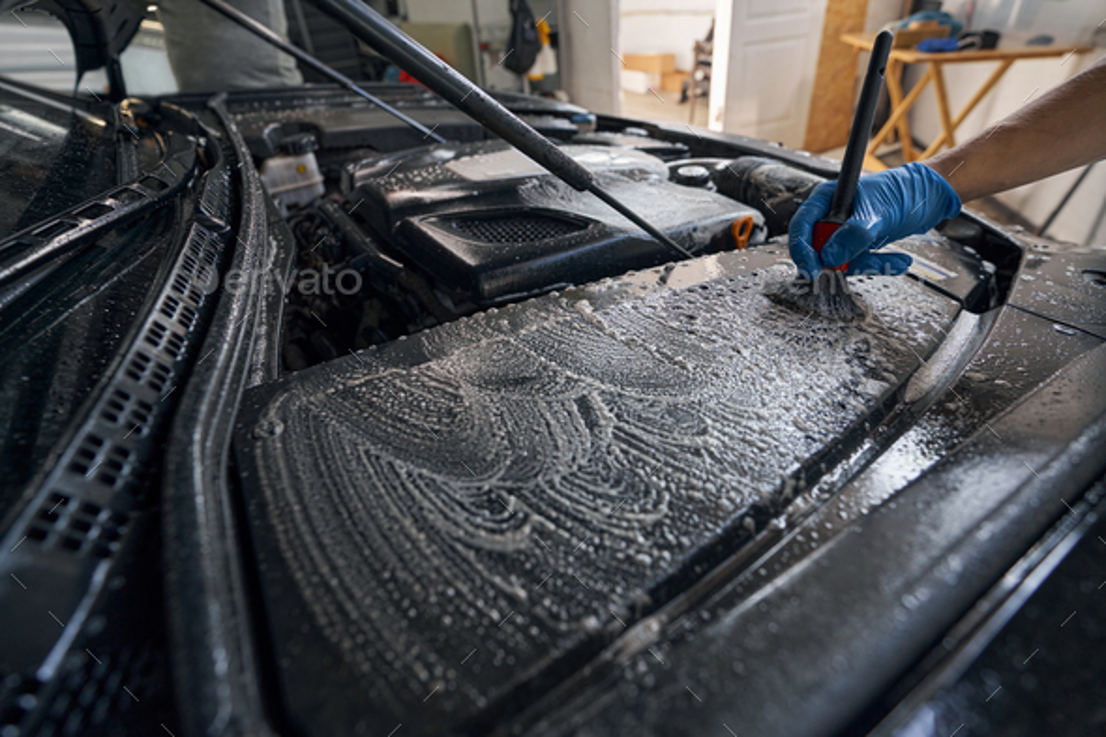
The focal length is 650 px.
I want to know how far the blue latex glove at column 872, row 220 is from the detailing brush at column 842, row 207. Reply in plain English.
Looks like 41 mm.
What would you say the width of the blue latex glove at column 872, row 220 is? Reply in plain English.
I'd say 95 mm.
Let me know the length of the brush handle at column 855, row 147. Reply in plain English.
It's 198 mm long.
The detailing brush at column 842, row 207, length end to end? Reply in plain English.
About 235 mm.
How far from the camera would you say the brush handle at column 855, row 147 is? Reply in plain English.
Close to 523 mm.
